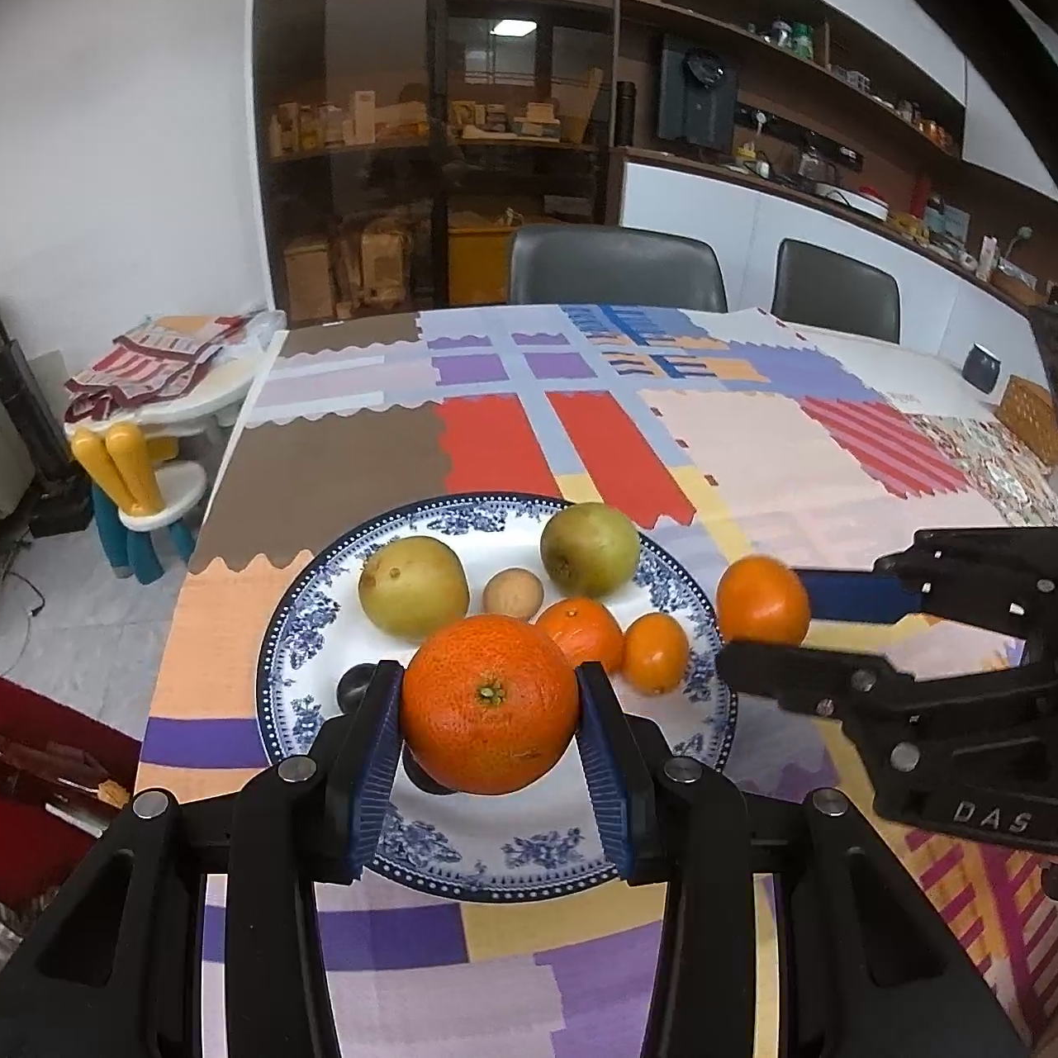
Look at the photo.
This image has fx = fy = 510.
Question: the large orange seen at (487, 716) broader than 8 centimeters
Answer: No.

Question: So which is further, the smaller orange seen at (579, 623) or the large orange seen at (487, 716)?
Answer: The smaller orange.

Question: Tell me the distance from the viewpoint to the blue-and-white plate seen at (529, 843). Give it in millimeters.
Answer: 162 millimeters.

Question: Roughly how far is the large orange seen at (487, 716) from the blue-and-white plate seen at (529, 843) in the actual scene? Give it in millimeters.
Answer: 102 millimeters.

